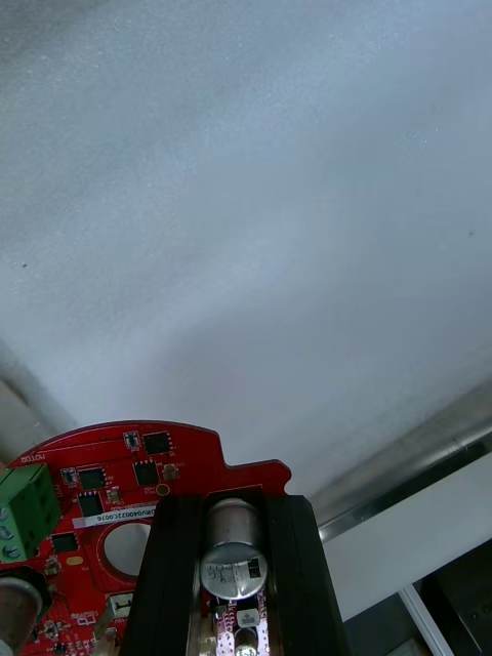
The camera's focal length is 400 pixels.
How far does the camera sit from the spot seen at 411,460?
8.7 inches
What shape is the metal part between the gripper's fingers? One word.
Cylindrical
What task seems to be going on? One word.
Grasping
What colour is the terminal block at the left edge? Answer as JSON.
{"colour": "green"}
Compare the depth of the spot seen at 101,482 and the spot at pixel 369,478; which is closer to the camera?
the spot seen at 101,482
